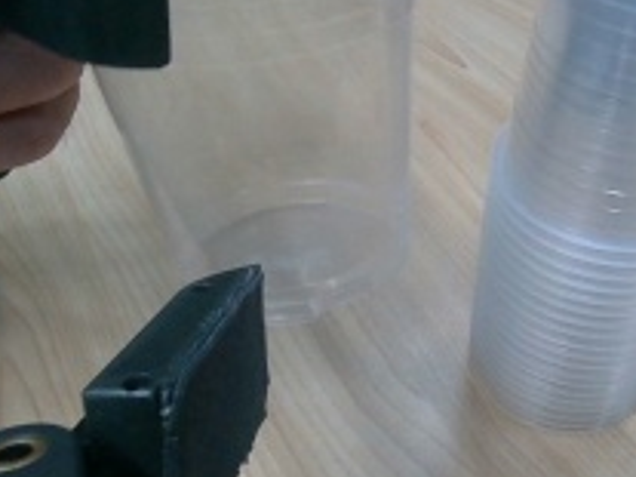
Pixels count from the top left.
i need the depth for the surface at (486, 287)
Maybe 0.213 m.
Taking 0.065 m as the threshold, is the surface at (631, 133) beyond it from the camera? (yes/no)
Yes
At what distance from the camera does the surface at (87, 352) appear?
It's 0.274 m away.
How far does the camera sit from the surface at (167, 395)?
The surface at (167, 395) sits about 0.070 m away.
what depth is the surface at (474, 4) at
The depth is 0.465 m.
